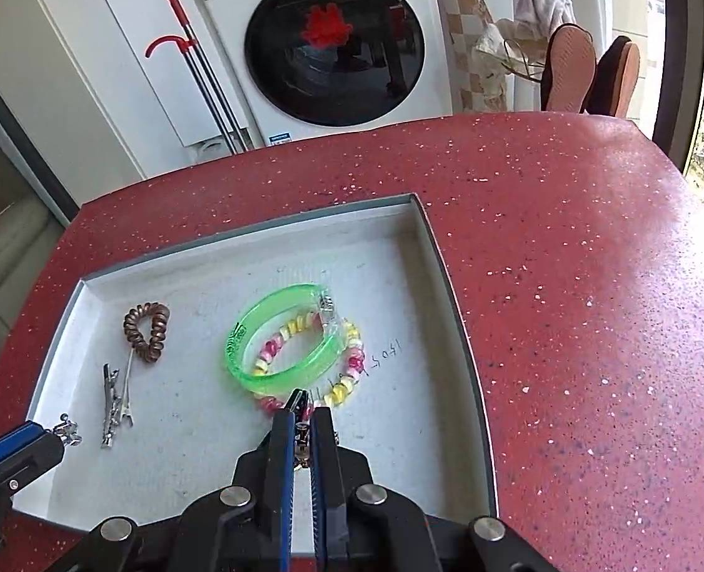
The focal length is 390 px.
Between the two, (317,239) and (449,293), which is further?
(317,239)

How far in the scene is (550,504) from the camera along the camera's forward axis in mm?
149

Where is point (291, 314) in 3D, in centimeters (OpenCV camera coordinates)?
(-3.9, 1.8, 24.6)

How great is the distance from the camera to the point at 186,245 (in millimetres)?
274

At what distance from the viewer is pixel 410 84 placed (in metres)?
1.020

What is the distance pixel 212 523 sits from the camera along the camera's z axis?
0.059 meters

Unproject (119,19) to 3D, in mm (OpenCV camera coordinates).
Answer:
(-628, -814, 771)

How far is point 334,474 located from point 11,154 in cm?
123.1

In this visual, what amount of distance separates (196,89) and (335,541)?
123.6cm

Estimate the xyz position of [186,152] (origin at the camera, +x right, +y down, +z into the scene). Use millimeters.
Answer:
(-551, -476, 1184)

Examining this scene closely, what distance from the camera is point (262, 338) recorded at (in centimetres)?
23.9

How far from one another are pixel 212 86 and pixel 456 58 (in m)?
0.722

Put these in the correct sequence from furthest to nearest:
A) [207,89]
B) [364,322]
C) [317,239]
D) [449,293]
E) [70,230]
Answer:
[207,89], [70,230], [317,239], [364,322], [449,293]

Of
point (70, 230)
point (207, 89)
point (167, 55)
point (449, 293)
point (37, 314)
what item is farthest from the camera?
point (167, 55)

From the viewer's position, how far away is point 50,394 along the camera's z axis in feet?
0.712

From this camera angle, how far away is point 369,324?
0.233 meters

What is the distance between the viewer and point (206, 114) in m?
1.071

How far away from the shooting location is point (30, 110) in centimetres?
65.1

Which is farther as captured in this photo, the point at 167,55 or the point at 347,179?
the point at 167,55

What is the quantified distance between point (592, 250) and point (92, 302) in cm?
41.4

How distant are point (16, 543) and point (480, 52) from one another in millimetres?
1099

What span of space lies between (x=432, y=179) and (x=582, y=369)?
0.202m

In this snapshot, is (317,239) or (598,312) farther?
(317,239)
